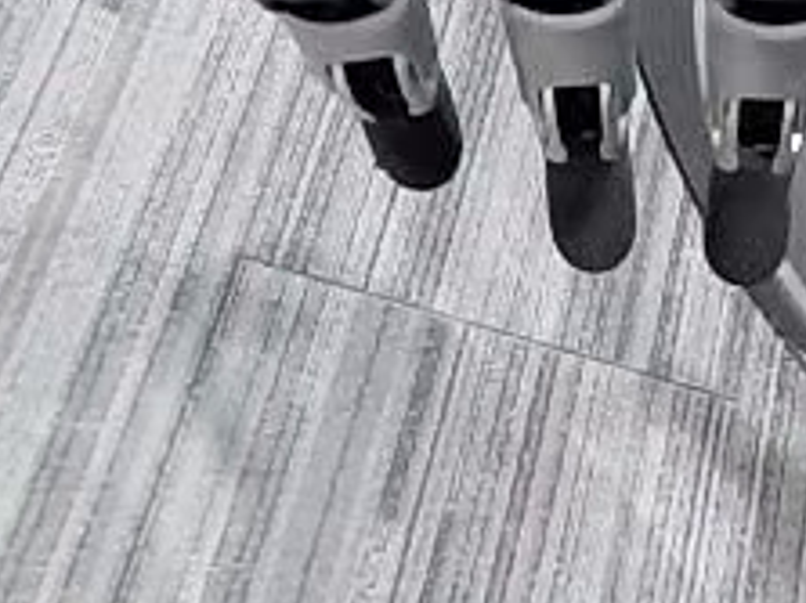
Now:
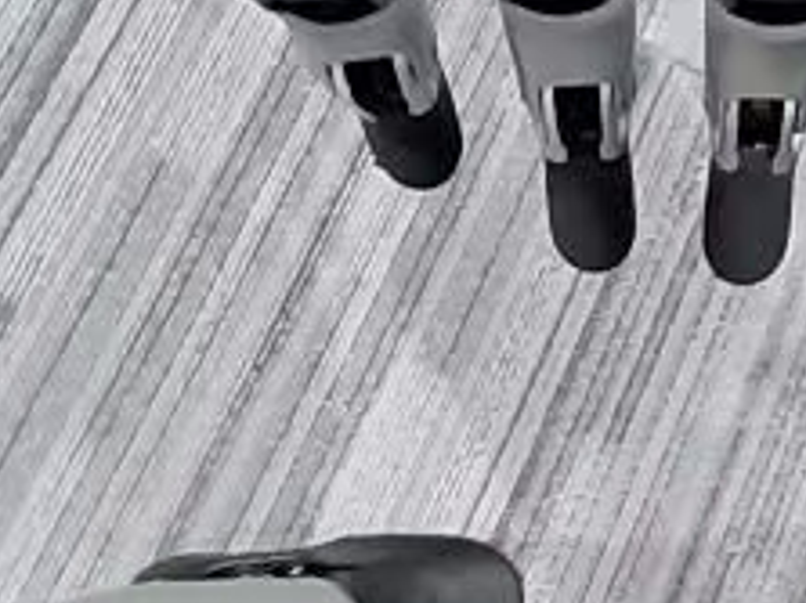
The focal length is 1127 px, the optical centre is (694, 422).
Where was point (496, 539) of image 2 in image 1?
out of view
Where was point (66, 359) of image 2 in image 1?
out of view
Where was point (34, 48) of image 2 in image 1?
out of view
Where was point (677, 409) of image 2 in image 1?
out of view
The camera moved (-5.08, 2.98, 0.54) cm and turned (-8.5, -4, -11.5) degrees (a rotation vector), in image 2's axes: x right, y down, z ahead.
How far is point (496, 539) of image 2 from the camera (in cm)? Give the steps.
Same point in image 1: out of view, so can't triangulate
Depth ~ 57.6 cm
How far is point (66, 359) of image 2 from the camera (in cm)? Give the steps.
Same point in image 1: out of view, so can't triangulate
Depth ~ 52.4 cm
